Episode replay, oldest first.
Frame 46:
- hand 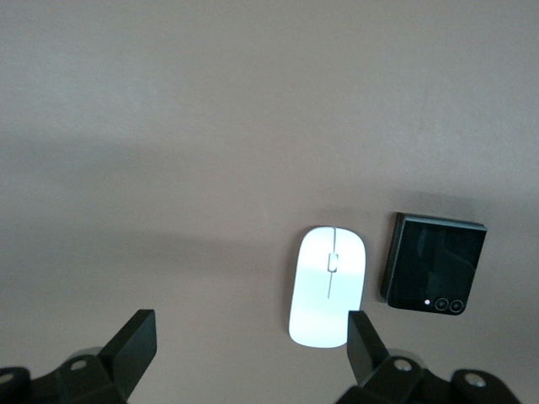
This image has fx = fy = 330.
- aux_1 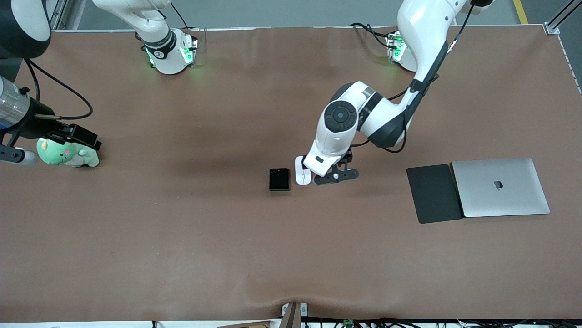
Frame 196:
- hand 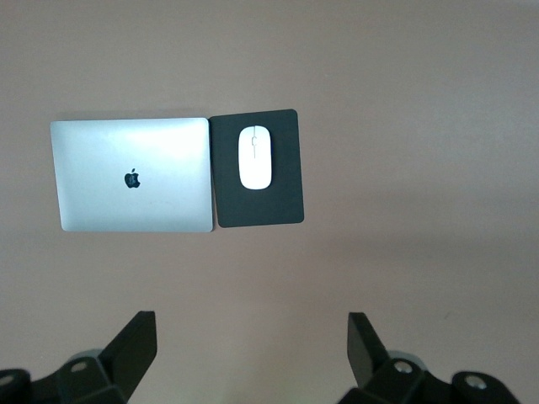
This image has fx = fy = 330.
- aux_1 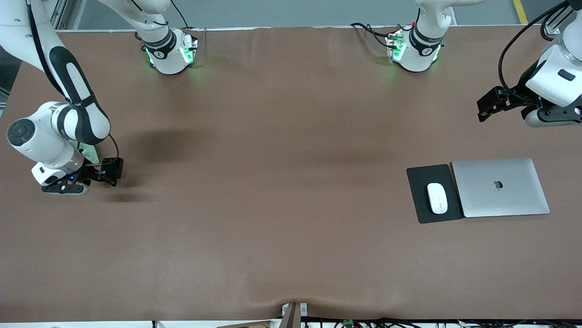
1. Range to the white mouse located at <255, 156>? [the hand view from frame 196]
That's 58.3 cm.
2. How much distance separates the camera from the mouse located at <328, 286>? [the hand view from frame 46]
Maybe 26.9 cm.
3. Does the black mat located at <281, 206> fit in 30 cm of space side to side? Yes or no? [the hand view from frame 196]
yes
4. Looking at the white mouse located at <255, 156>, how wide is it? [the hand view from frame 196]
Approximately 5.9 cm.
